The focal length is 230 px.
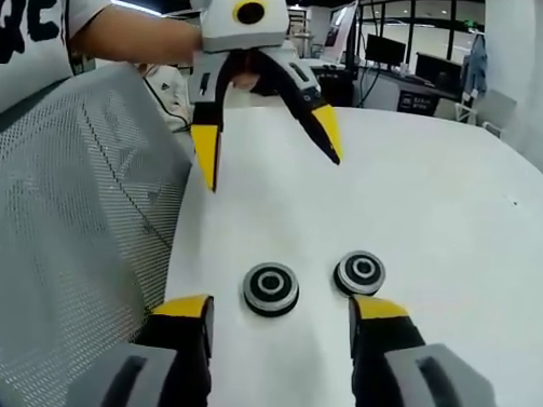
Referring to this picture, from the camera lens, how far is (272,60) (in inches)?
6.66

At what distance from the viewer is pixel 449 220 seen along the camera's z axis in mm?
237

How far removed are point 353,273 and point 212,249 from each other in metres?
0.129

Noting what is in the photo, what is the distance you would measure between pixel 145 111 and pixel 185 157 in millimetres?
102

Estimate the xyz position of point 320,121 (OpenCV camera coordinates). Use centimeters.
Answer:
(3.7, -6.3, 16.5)

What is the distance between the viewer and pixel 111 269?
163mm

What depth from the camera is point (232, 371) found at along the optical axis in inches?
4.91

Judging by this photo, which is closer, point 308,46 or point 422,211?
point 422,211

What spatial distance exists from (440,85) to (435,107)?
0.292m

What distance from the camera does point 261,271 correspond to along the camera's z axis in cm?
17.3

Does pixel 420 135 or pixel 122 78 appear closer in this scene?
pixel 122 78

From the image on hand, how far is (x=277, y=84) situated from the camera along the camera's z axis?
0.599 ft

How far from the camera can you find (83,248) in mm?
138

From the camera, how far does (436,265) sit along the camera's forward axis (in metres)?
0.187

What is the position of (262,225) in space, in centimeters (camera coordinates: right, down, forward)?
(-0.9, 2.3, 23.9)

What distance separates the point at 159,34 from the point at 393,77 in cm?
214.3

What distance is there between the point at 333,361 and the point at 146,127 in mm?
317

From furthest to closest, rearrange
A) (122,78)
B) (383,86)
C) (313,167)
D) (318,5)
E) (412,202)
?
(318,5)
(383,86)
(313,167)
(412,202)
(122,78)

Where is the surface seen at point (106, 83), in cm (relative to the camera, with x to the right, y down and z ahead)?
(-19.3, -13.5, 18.5)

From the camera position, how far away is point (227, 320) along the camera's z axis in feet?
0.515

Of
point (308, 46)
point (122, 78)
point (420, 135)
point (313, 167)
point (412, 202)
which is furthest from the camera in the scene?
point (308, 46)

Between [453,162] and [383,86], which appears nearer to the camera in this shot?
[453,162]

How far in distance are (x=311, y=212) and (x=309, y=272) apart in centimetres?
8.1
